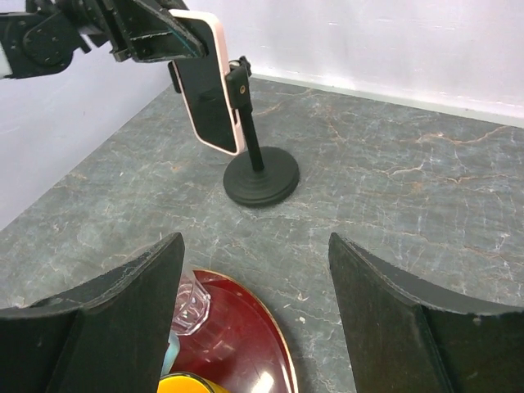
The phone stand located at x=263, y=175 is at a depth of 0.457 metres.
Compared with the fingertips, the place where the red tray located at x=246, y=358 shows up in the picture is lower.
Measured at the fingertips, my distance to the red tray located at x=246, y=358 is 0.233 metres.
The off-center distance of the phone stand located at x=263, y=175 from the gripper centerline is 0.007 metres right.
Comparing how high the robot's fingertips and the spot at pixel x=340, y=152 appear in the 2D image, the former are lower.
